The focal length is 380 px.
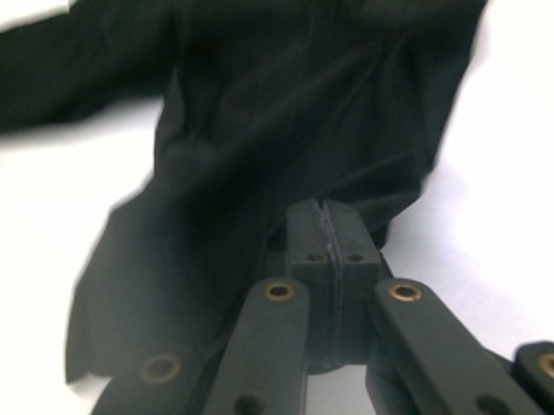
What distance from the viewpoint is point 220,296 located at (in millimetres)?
136

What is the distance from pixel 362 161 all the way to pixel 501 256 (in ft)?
0.227

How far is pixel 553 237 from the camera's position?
0.154m

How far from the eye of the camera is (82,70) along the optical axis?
0.215 m

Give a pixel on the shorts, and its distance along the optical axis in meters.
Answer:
(283, 130), 0.169 meters

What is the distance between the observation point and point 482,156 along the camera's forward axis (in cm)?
18.2

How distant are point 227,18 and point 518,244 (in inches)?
7.05

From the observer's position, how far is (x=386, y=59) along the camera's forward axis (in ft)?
0.587

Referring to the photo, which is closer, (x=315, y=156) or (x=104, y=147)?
(x=315, y=156)

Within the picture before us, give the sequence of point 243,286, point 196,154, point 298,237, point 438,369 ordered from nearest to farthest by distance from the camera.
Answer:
point 438,369, point 298,237, point 243,286, point 196,154

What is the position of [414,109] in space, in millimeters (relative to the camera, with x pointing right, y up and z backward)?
(63, 44, -169)

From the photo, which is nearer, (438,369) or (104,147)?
(438,369)

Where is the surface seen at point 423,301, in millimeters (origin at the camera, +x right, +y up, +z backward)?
(26, -17, -67)

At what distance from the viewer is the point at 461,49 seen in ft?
0.580

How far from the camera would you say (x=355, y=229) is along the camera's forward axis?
0.089 metres

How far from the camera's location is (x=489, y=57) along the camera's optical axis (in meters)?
0.222

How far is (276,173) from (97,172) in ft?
0.347

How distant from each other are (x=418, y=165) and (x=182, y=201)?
0.336ft
